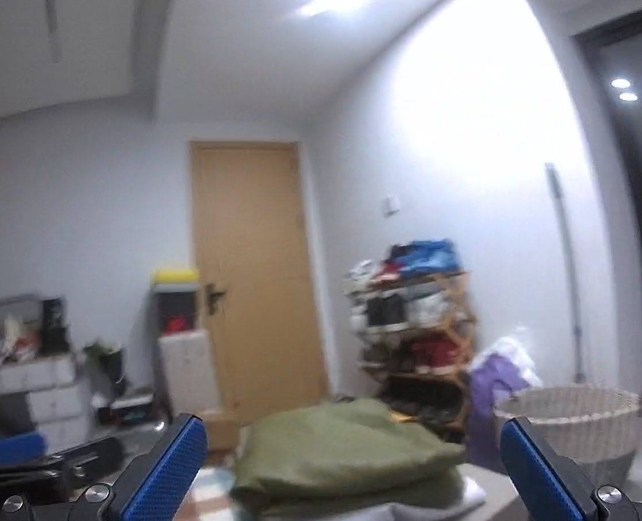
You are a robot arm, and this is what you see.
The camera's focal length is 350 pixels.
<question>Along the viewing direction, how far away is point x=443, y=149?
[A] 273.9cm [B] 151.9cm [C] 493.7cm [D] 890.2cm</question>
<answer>B</answer>
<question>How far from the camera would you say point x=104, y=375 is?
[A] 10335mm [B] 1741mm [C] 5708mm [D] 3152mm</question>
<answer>B</answer>
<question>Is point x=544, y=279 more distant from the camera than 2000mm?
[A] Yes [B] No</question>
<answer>B</answer>
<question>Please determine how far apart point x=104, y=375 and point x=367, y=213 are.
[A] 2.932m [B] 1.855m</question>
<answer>B</answer>
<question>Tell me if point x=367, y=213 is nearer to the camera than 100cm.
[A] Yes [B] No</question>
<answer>B</answer>
